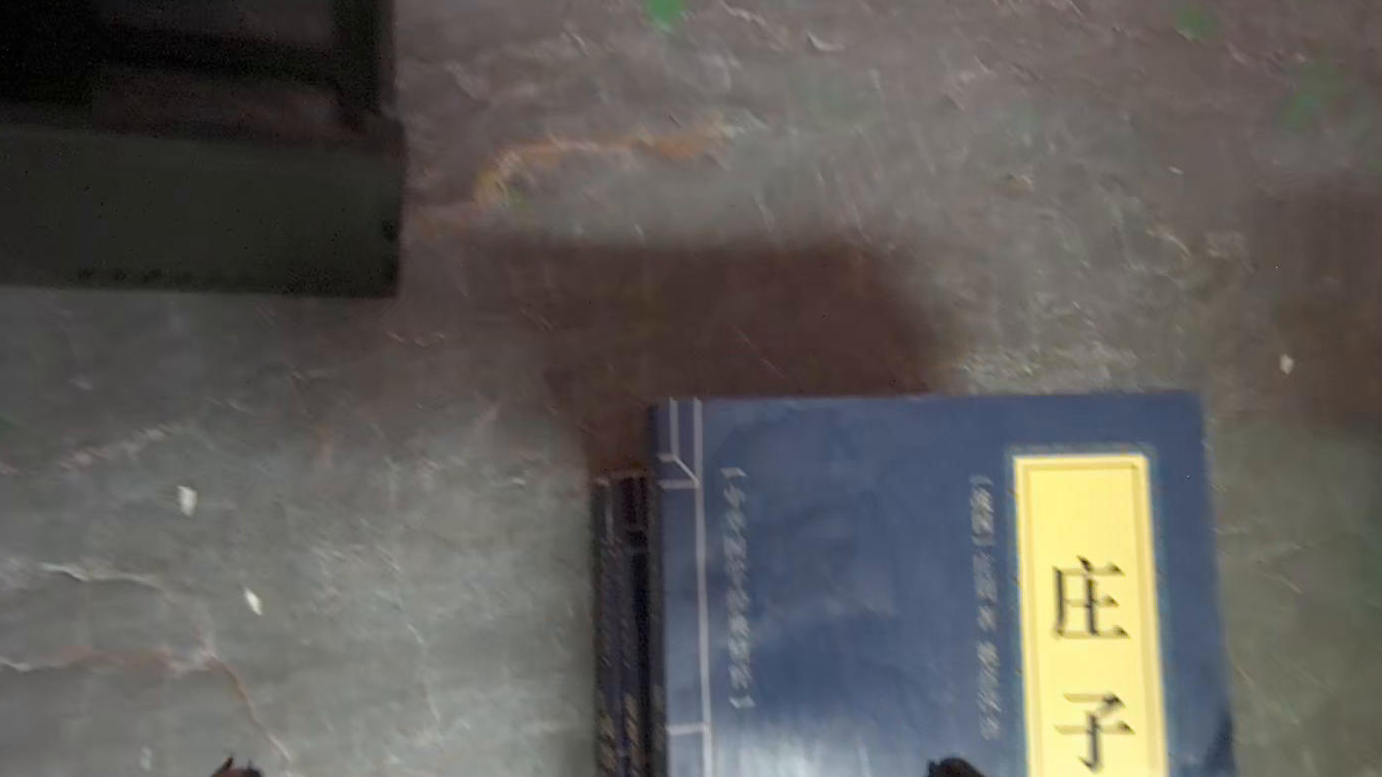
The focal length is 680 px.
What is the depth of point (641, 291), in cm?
20.9
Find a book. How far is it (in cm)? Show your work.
Pixel: (938, 572)
Opposite edges: (653, 711), (1228, 704)
Size in the image = sqrt((1228 - 653)^2 + (711 - 704)^2) = 575 px
True size ≈ 13.4 cm
Depth = focal length * true size / size in the image = 680 * 13.4 / 575 = 15.8 cm
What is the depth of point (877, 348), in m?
0.234
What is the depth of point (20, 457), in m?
0.161
